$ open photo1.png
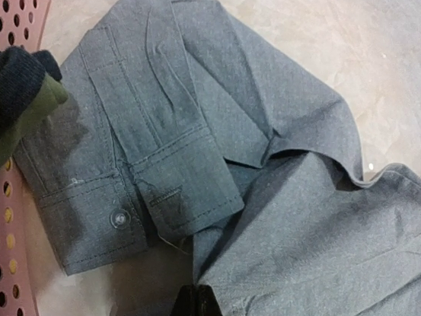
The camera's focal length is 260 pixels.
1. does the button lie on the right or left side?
left
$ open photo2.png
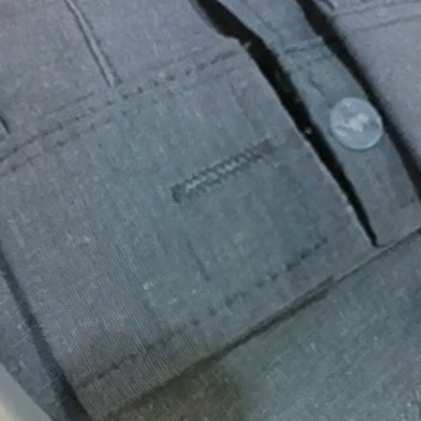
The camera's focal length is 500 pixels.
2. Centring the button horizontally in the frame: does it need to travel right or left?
left
